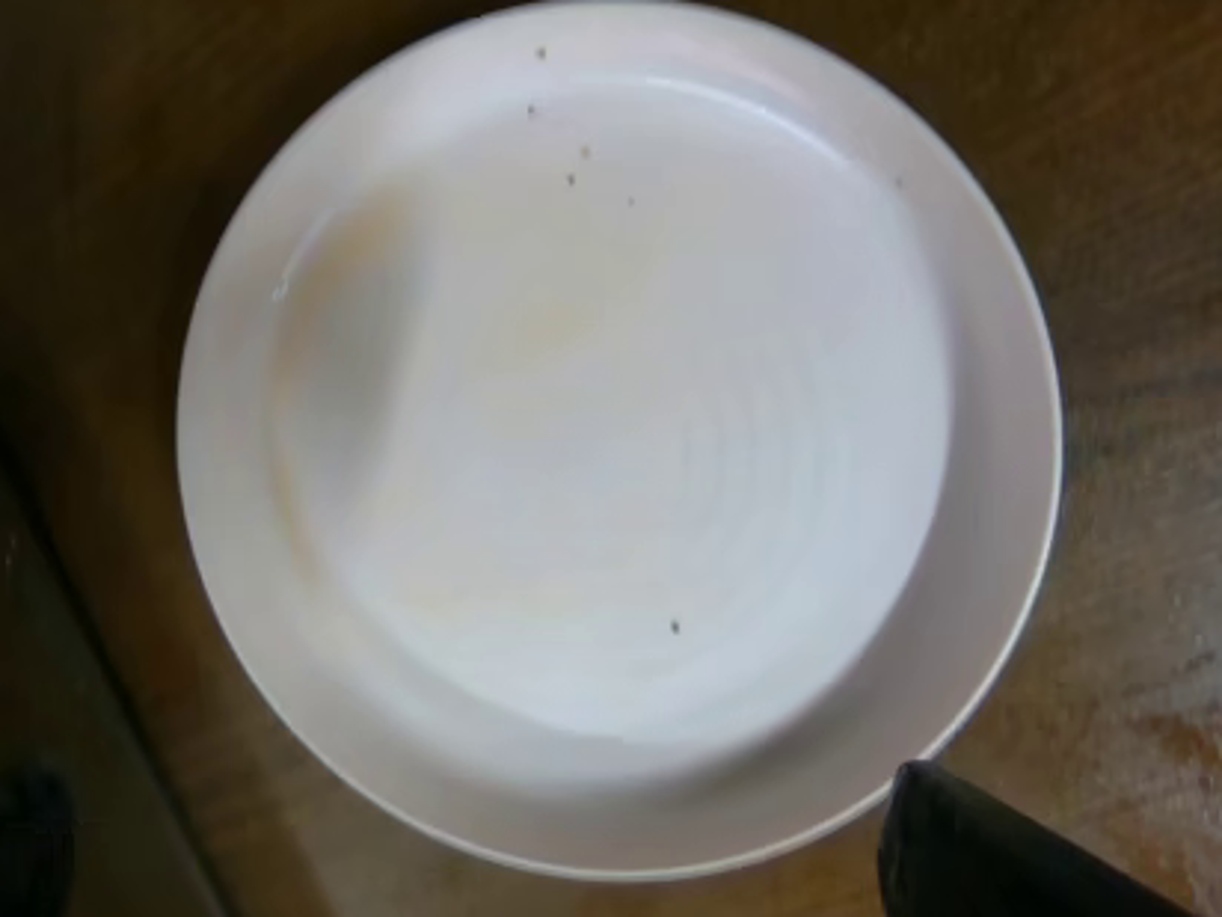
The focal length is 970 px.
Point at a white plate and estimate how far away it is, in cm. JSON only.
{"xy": [621, 396], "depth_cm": 22.9}
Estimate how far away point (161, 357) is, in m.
0.27
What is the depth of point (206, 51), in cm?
25.4
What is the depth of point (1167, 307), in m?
0.20
